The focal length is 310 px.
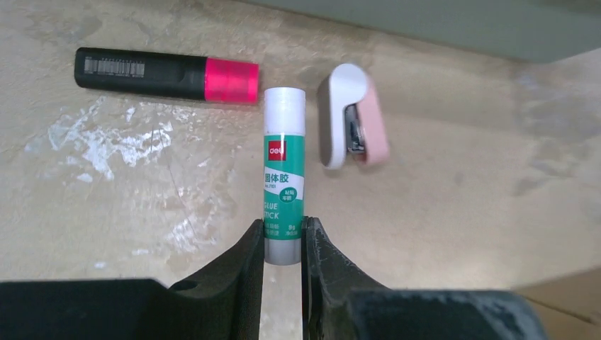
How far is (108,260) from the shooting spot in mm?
183

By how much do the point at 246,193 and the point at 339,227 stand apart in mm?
69

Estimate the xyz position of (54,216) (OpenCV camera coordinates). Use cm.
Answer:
(-14.7, 2.7, 17.8)

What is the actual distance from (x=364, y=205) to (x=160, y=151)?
14.2cm

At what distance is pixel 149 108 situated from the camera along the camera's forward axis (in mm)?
193

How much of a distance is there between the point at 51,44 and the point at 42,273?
13.6 centimetres

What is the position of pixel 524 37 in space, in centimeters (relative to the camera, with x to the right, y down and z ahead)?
(15.1, -9.2, 20.7)

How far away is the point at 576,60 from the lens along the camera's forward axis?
0.271 metres

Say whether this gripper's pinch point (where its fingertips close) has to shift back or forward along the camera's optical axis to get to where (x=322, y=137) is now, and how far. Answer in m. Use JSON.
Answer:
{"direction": "forward", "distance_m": 0.058}

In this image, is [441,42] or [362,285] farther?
[441,42]

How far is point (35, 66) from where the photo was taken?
7.12 inches

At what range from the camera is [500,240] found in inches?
9.52

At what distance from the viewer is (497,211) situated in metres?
0.243

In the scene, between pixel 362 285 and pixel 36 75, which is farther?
pixel 36 75

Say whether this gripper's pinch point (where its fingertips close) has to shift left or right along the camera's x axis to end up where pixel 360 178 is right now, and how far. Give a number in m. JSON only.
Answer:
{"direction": "right", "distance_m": 0.048}

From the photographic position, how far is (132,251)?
186 mm

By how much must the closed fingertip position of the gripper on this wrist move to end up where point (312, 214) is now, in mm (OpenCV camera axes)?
(13, 5, 63)

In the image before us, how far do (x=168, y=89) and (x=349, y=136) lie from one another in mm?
116

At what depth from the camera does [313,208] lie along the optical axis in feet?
0.693

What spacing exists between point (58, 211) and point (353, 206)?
0.184 metres

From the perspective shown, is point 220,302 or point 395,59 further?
point 395,59

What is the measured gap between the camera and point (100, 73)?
6.95 inches

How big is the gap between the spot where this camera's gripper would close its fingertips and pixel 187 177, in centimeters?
8.5

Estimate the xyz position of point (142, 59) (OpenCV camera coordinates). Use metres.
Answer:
(-0.097, -0.067, 0.181)

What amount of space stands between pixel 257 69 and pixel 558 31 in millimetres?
194

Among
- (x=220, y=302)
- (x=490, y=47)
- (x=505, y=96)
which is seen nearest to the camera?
(x=220, y=302)

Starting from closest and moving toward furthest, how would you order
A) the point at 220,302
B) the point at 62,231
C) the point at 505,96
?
the point at 220,302, the point at 62,231, the point at 505,96
